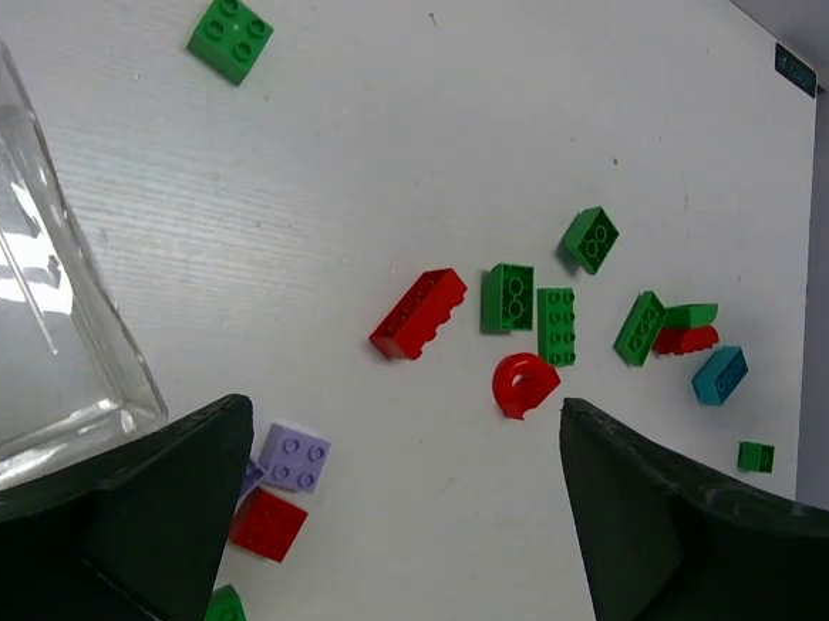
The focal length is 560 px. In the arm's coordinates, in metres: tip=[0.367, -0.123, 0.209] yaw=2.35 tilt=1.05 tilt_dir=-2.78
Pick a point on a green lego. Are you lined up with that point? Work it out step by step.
Green lego: at (229, 36)
Going straight down, the gripper lands at: (211, 384)
Error right in the image ≈ -0.001 m
Error up in the image ≈ 0.184 m
Image right, in the arm's axes = (cos(yaw), sin(yaw)) = (cos(2.35), sin(2.35)) = (-0.703, 0.711)
Image up, in the arm's axes = (-sin(yaw), cos(yaw)) = (-0.711, -0.703)
Move = error right × image right + error up × image up = -0.001 × (-0.703, 0.711) + 0.184 × (-0.711, -0.703) = (-0.130, -0.130) m
New position = tip + move = (0.367, -0.123) + (-0.130, -0.130) = (0.237, -0.253) m
Length of the move = √((-0.130)² + (-0.130)²) = 0.184 m
Lined up (within 0.02 m)? 0.184 ≥ 0.02, so no
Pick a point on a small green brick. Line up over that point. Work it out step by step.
Small green brick: at (555, 301)
Going straight down, the gripper lands at: (211, 384)
Error right in the image ≈ 0.253 m
Error up in the image ≈ 0.061 m
Image right, in the arm's axes = (cos(yaw), sin(yaw)) = (cos(2.35), sin(2.35)) = (-0.703, 0.711)
Image up, in the arm's axes = (-sin(yaw), cos(yaw)) = (-0.711, -0.703)
Move = error right × image right + error up × image up = 0.253 × (-0.703, 0.711) + 0.061 × (-0.711, -0.703) = (-0.221, 0.137) m
New position = tip + move = (0.367, -0.123) + (-0.221, 0.137) = (0.146, 0.014) m
Length of the move = √((-0.221)² + 0.137²) = 0.260 m
Lined up to begin with (within 0.02 m)? 0.260 ≥ 0.02, so no
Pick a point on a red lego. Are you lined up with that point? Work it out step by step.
Red lego: at (425, 306)
Going straight down, the gripper lands at: (211, 384)
Error right in the image ≈ 0.119 m
Error up in the image ≈ 0.048 m
Image right, in the arm's axes = (cos(yaw), sin(yaw)) = (cos(2.35), sin(2.35)) = (-0.703, 0.711)
Image up, in the arm's axes = (-sin(yaw), cos(yaw)) = (-0.711, -0.703)
Move = error right × image right + error up × image up = 0.119 × (-0.703, 0.711) + 0.048 × (-0.711, -0.703) = (-0.118, 0.051) m
New position = tip + move = (0.367, -0.123) + (-0.118, 0.051) = (0.249, -0.072) m
Length of the move = √((-0.118)² + 0.051²) = 0.129 m
Lined up (within 0.02 m)? 0.129 ≥ 0.02, so no
